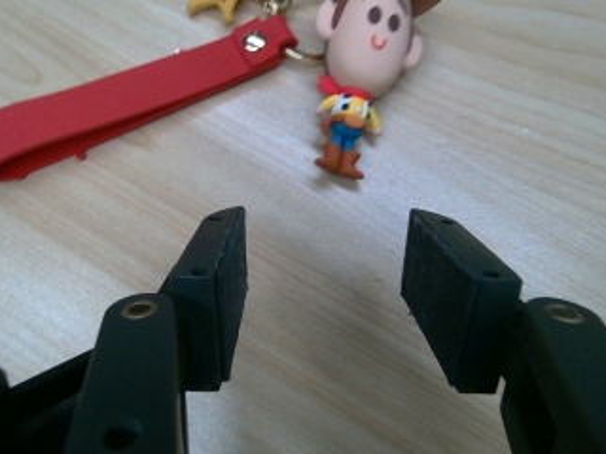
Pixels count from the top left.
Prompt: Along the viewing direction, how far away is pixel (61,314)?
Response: roughly 11.9 centimeters

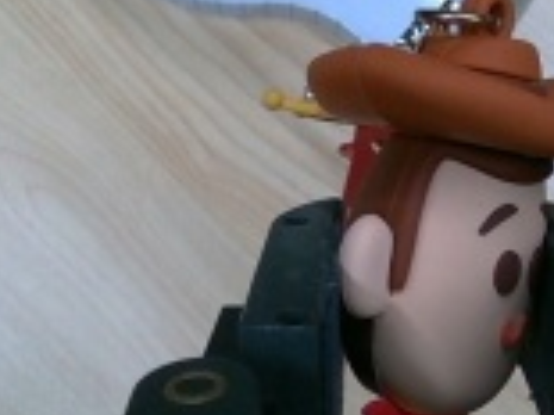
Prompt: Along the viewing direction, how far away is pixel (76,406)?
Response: roughly 32.8 centimeters

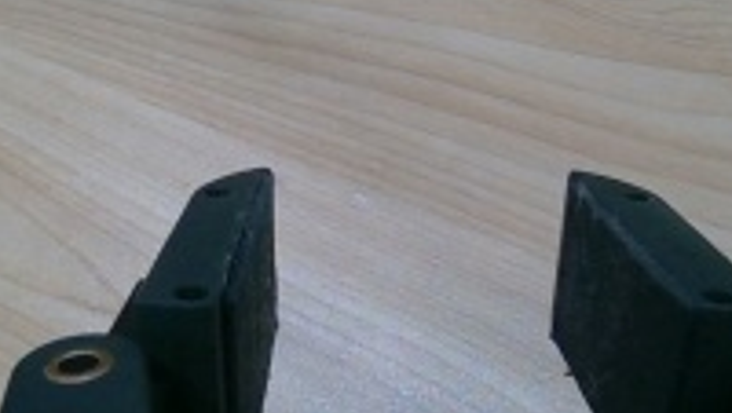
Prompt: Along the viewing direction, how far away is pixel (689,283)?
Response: roughly 7.6 centimeters

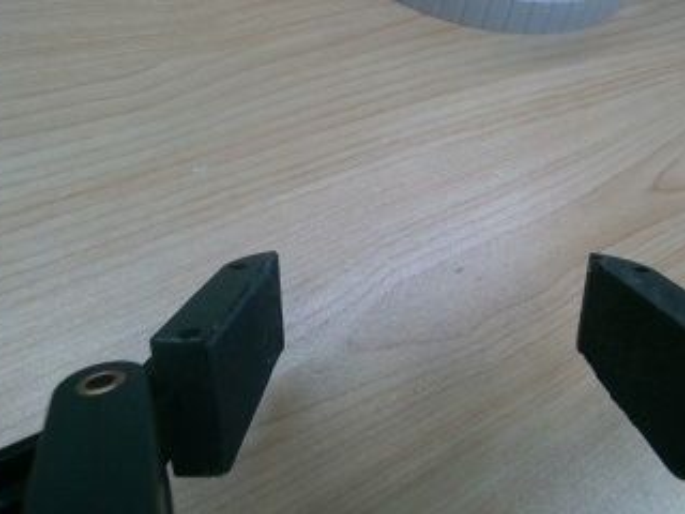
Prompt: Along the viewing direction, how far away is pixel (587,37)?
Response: roughly 21.5 centimeters

